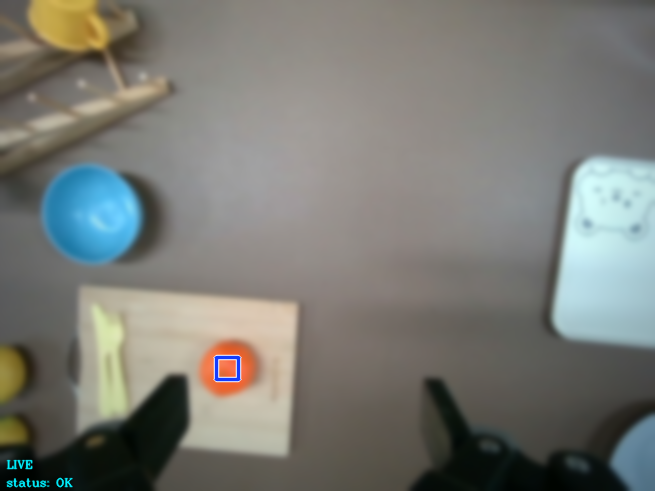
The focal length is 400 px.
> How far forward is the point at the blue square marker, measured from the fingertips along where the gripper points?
Approximately 360 mm.
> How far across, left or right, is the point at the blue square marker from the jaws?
Probably 129 mm to the left.
